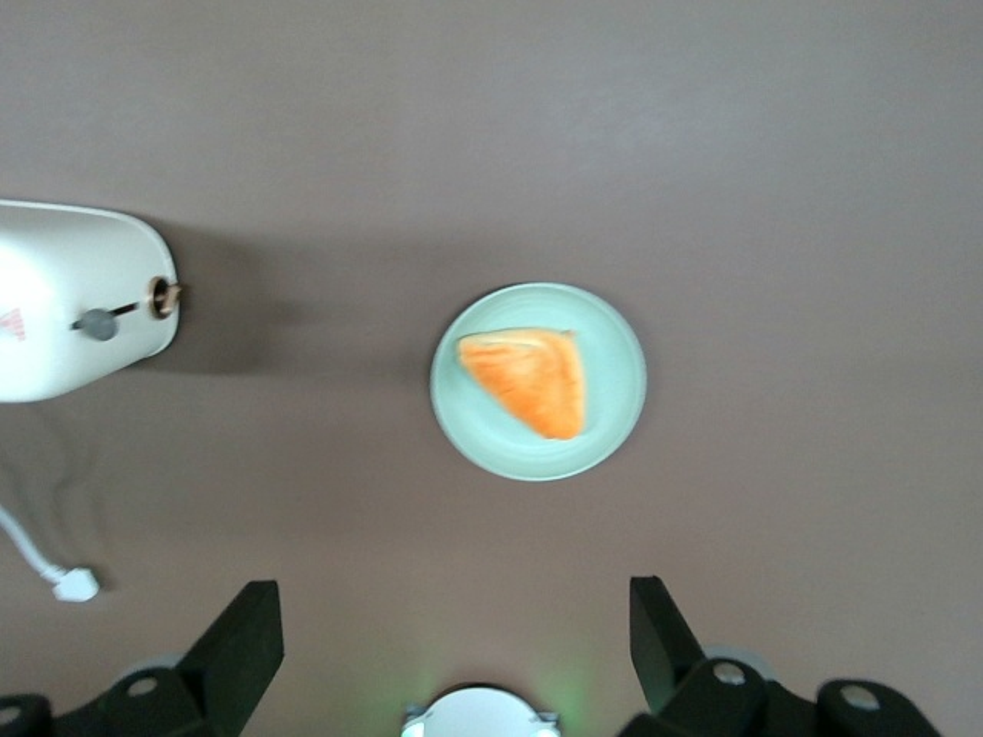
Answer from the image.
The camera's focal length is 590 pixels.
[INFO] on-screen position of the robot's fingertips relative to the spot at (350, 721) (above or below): above
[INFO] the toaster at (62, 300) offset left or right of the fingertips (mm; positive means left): 302
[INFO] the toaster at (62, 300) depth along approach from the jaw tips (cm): 27.1
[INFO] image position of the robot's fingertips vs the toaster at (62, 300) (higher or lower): lower
